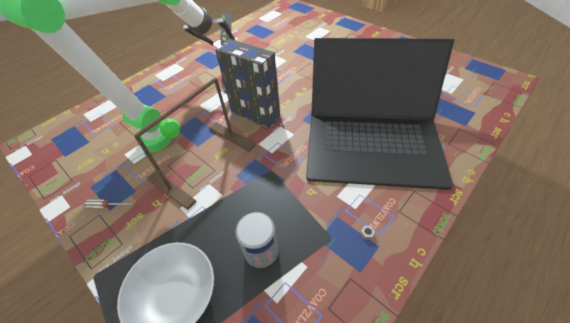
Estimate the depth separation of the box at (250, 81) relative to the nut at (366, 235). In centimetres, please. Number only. 14.2
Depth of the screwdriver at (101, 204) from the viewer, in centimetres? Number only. 71.4
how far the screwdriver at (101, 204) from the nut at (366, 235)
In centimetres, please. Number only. 63.3
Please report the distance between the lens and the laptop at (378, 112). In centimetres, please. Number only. 85.0
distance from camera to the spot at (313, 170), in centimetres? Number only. 75.1
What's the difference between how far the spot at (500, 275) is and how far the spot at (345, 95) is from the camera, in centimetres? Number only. 32.1
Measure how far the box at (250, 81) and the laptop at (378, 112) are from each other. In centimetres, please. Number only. 37.7
